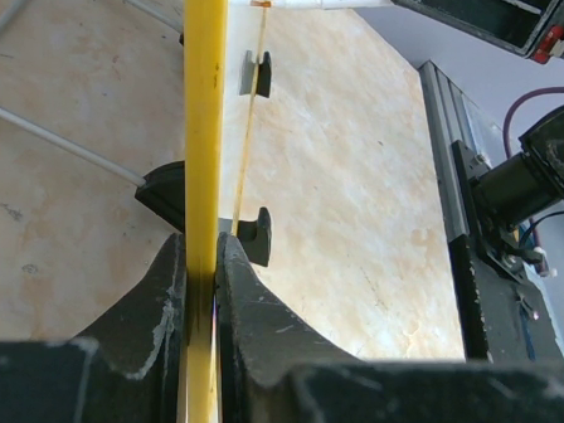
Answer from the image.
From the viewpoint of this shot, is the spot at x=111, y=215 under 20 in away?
Yes
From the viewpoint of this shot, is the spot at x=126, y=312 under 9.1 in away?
Yes
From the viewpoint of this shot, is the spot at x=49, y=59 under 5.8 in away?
No
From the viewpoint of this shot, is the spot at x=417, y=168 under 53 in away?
Yes
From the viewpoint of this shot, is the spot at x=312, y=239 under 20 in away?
Yes
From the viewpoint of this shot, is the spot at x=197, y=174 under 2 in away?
No
